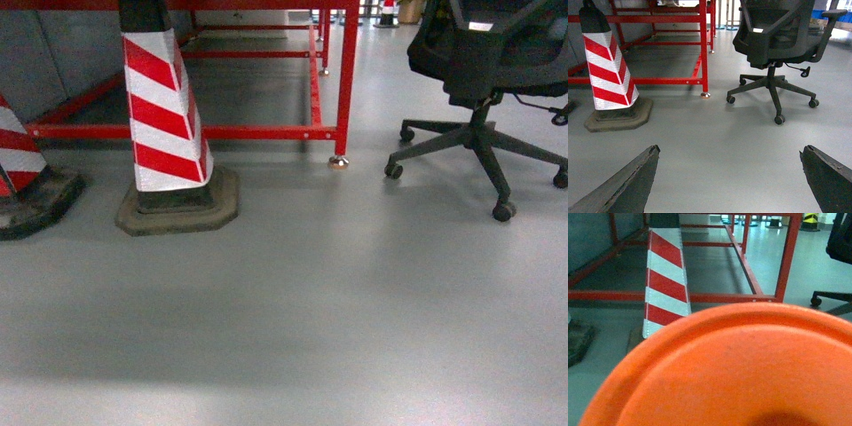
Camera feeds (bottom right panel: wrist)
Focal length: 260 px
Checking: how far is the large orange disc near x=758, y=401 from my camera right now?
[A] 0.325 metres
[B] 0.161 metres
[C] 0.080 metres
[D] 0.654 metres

C

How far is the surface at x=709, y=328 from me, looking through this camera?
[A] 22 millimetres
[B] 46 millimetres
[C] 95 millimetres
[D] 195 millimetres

C

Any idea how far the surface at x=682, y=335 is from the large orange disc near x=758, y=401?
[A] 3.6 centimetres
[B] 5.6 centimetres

A

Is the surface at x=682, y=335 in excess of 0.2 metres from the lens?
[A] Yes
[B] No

B

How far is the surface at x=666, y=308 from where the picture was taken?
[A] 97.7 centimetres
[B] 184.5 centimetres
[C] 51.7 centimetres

A

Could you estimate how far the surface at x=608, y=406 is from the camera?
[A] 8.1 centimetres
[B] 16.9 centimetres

A

